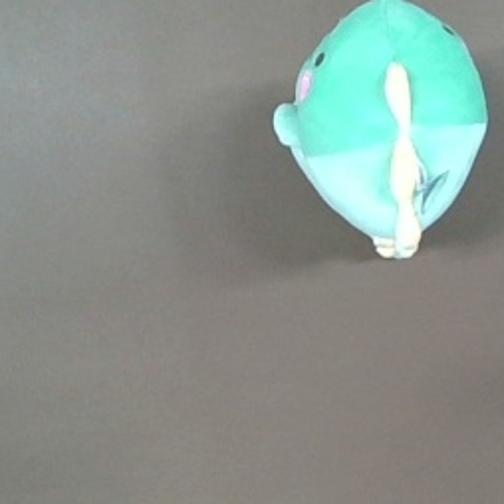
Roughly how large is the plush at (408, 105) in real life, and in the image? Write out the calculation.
True size ≈ 11.1 cm
Edges: (321, 193), (467, 47)
Size in pixels = √((467 - 321)² + (193 - 47)²) = 206 px
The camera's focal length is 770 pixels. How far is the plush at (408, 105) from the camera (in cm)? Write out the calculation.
Depth = focal length · true size / size in pixels = 770 · 11.1 / 206 = 41.5 cm
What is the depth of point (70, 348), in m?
0.595
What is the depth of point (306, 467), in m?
0.613
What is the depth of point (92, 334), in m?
0.593
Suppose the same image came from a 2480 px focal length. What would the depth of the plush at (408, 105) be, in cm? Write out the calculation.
Depth = focal length · true size / size in pixels = 2480 · 11.1 / 206 = 133.6 cm
